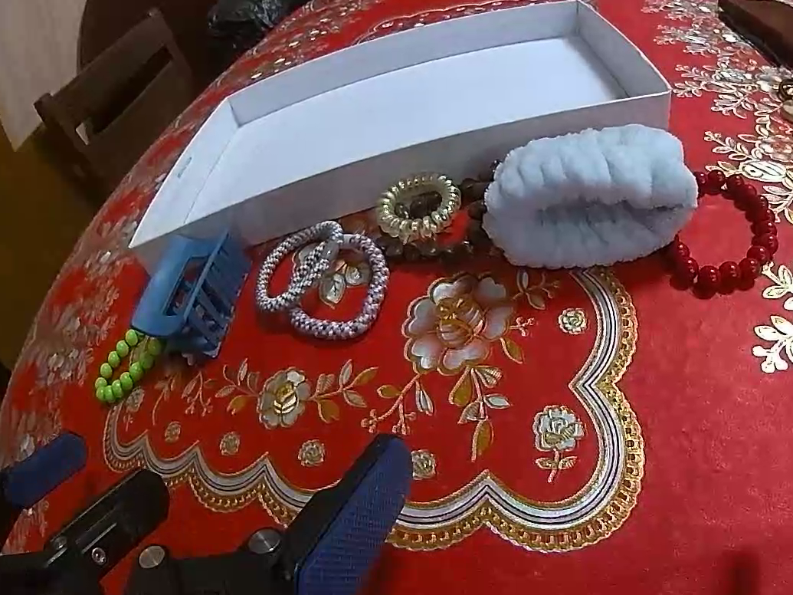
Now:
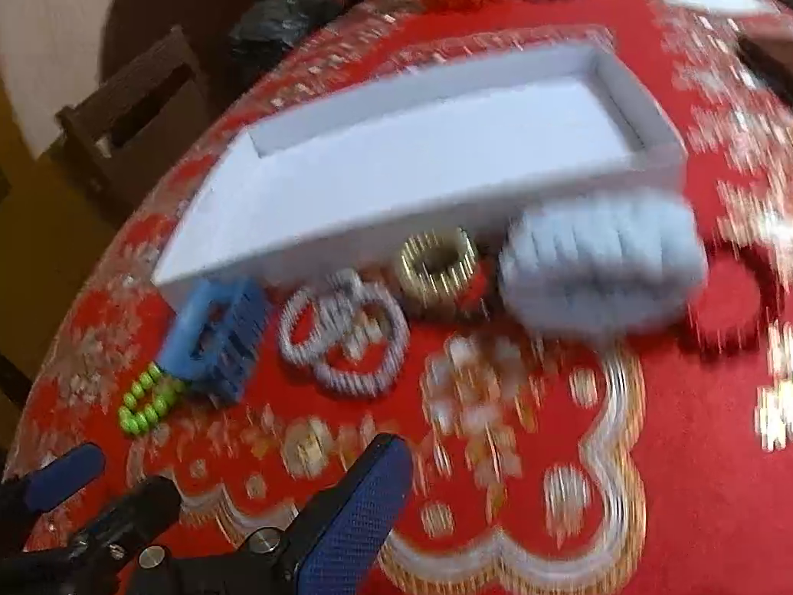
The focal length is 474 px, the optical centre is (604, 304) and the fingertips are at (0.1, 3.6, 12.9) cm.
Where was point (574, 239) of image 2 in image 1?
[562, 165]
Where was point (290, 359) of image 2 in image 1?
[266, 310]
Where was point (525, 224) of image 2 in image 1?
[511, 158]
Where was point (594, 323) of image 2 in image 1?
[581, 254]
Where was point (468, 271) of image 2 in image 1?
[451, 209]
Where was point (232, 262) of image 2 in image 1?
[210, 218]
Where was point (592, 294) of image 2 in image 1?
[580, 225]
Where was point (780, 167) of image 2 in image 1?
[766, 117]
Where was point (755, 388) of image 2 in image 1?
[752, 319]
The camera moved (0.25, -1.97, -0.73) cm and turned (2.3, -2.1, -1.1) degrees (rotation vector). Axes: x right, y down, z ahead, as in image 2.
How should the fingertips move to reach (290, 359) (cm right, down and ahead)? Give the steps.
Same point in image 1: (266, 310)
Lens distortion: too large to triangulate
Depth by eye ≈ 18.7 cm
Right of the camera ≈ -14.9 cm
Down from the camera ≈ 2.6 cm
Offset = (right, down, depth) - fingertips = (-14.9, 2.6, 18.7) - (0.1, 3.6, 12.9) = (-15.0, -1.0, 5.8) cm
Between the fingers? no
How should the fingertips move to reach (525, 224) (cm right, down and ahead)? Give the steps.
Same point in image 1: (511, 158)
Lens distortion: too large to triangulate
Depth by eye ≈ 18.9 cm
Right of the camera = (x - centre x) · depth / focal length = (525 - 604) · 18.9 / 474 = -3.1 cm
Down from the camera = (y - centre y) · depth / focal length = (224 - 304) · 18.9 / 474 = -3.2 cm
Offset = (right, down, depth) - fingertips = (-3.1, -3.2, 18.9) - (0.1, 3.6, 12.9) = (-3.2, -6.8, 6.0) cm
Between the fingers? no
